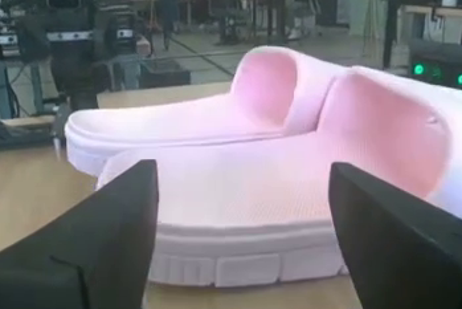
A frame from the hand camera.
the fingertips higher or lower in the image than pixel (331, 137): Lower
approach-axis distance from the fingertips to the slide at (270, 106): 16.2 cm
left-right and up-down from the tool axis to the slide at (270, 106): Right 3.3 cm, down 3.2 cm
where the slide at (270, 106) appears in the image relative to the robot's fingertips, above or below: Above
